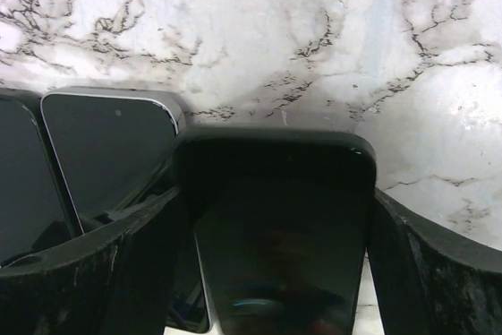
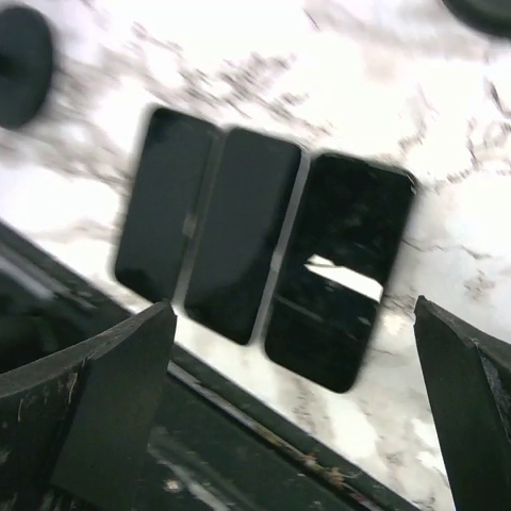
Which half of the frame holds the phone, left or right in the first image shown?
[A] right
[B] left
[B] left
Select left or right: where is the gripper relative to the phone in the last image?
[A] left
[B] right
[A] left
